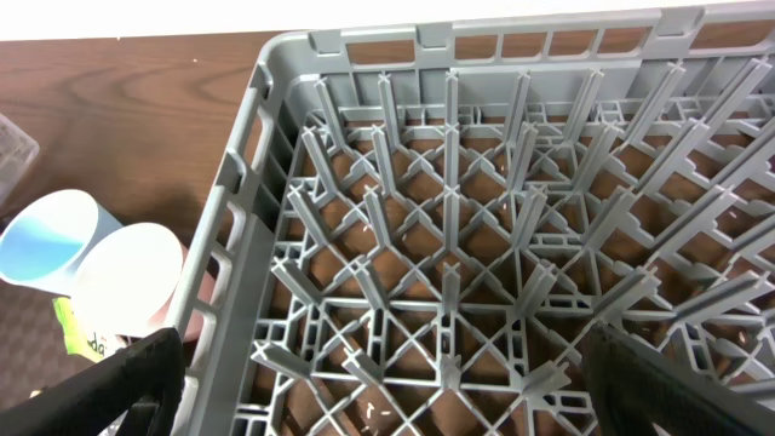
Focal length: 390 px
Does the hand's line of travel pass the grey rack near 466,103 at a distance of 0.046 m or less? No
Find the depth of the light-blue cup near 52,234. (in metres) 0.311 m
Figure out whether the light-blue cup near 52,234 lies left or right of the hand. Left
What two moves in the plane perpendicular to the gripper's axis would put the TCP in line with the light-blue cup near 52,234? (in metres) Left 0.266 m, then down 0.072 m
